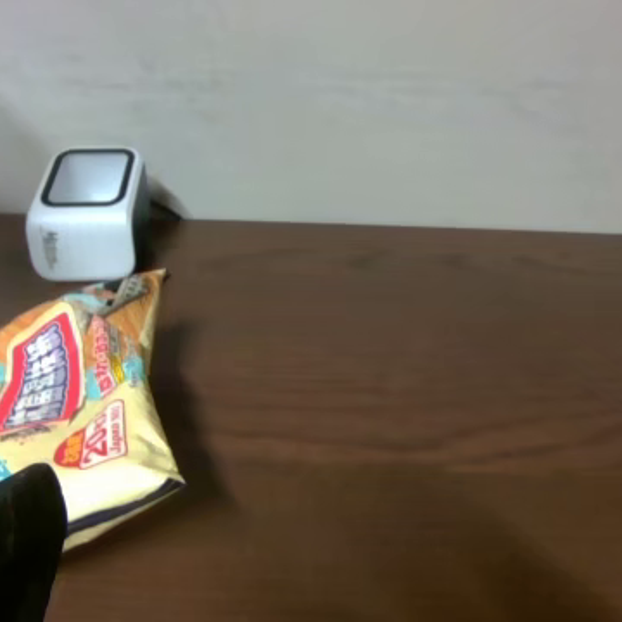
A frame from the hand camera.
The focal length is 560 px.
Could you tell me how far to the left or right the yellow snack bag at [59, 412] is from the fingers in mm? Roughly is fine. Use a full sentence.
Lining my fingers up with the yellow snack bag takes a sideways move of 140 mm left.
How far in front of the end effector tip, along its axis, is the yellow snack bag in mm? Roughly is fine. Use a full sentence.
The forward distance from the fingertips along the gripper's pointing direction to the yellow snack bag is 157 mm.
